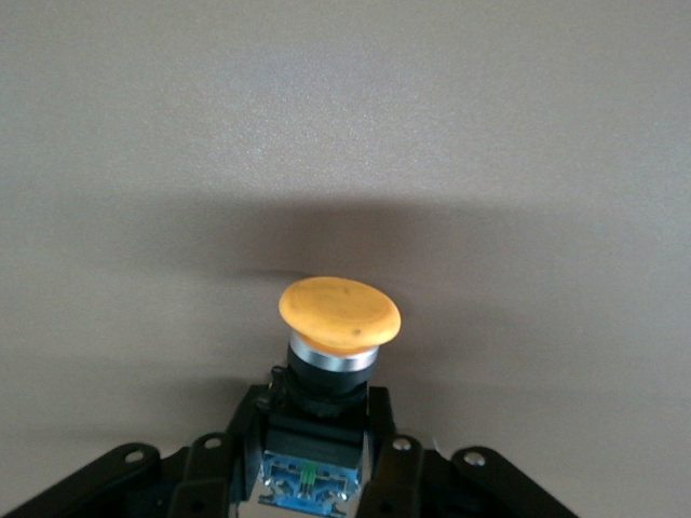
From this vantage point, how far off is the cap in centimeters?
12.8 cm or so.
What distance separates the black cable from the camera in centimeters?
I can't answer that: there isn't a black cable in the photo.
